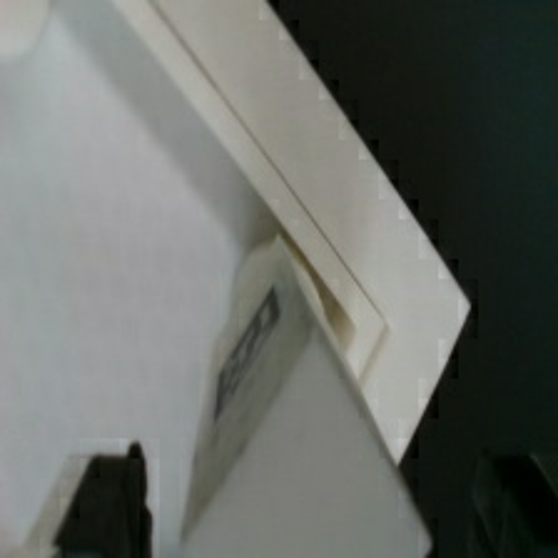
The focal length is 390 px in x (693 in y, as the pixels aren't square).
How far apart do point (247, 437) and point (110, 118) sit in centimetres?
10.2

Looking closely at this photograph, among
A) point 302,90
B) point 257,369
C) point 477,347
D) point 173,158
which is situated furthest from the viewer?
point 477,347

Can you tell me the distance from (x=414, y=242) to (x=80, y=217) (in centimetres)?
11.7

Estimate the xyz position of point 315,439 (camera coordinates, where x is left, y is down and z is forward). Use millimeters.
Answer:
(-5, 16, 67)

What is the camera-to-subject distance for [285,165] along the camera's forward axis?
12.3 centimetres

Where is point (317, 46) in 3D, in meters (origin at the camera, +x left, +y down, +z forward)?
(-0.013, -0.048, 0.147)

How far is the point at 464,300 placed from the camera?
0.134 m

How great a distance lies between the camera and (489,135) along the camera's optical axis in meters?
0.156

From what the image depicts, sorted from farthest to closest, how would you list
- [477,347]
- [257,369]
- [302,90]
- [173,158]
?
[477,347] → [173,158] → [302,90] → [257,369]

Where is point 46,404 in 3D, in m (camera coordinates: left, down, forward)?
(0.089, 0.028, 0.148)

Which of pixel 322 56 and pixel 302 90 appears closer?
pixel 302 90

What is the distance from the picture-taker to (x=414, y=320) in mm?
133

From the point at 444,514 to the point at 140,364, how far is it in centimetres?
13.3

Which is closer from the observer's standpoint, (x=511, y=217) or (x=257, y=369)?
(x=257, y=369)

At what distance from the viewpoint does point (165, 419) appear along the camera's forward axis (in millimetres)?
152

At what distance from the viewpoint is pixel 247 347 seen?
9.7 cm

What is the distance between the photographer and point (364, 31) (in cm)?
14.8

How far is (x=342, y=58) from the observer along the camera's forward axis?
0.486 feet

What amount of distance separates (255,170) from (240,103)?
1.2 cm

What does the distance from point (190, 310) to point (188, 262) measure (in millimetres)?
10

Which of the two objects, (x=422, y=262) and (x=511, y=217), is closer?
(x=422, y=262)

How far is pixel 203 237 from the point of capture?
5.78 inches

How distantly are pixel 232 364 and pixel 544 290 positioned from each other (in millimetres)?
139
